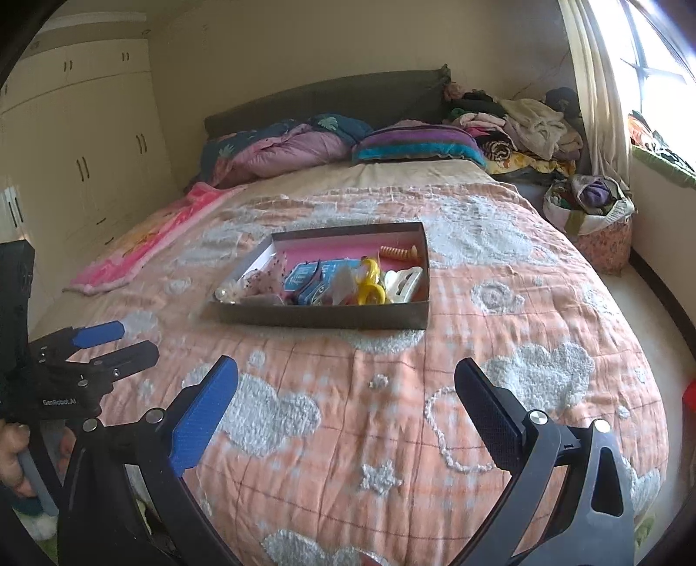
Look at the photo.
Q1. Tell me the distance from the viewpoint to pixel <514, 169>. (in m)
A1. 1.245m.

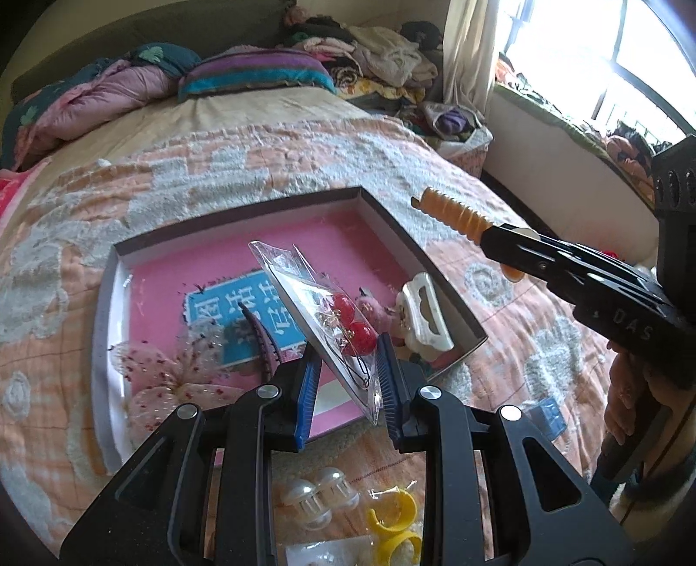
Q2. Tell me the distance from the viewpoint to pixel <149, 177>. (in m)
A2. 0.338m.

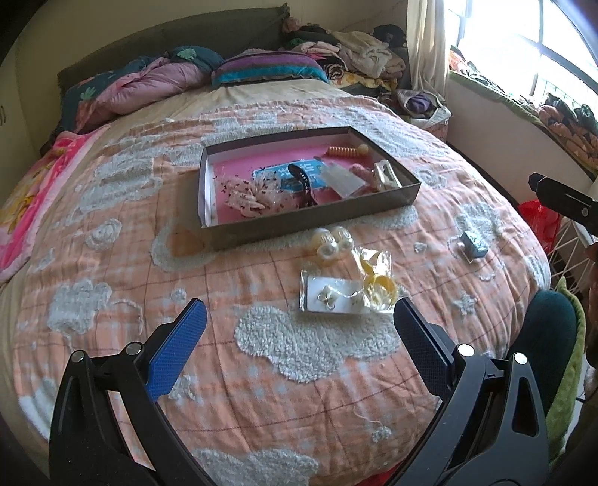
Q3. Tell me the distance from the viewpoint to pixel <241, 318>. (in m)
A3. 0.206m.

